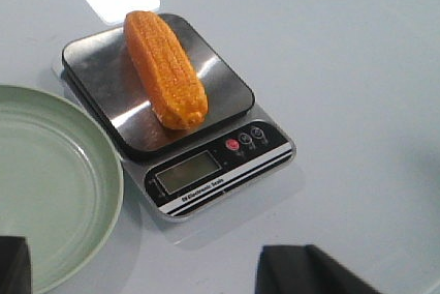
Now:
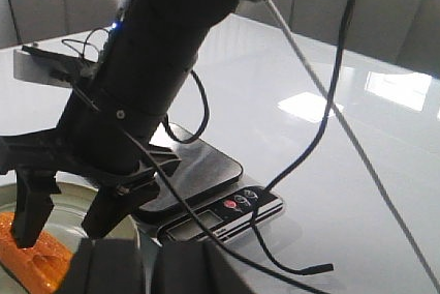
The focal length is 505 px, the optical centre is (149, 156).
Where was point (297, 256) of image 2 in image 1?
[293, 214]
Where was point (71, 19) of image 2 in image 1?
out of view
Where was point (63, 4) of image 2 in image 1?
out of view
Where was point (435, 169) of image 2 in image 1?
out of view
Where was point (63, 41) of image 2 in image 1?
out of view
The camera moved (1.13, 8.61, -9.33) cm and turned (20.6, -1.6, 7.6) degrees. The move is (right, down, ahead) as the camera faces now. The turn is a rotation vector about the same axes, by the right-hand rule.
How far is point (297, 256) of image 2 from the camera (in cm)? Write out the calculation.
Match in image 1: (293, 214)
Lens distortion: small
Without the rotation = (293, 214) rotated by (-20.6, 1.6, -7.6) degrees = (345, 392)
Shift in y = 392 - 256 = 136 px
Pixels from centre = 392 - 156 = 236 px
Depth = (focal length * move down - pixels from centre * move ahead) / shift = (505 * 8.61 - 236 * (-9.33)) / 136 = (4348.05 - (-2201.88)) / 136 = 6549.93 / 136 = 48.2 cm
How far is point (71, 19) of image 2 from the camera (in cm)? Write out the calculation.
Match in image 1: out of view, so can't triangulate
Estimated depth: about 125.8 cm
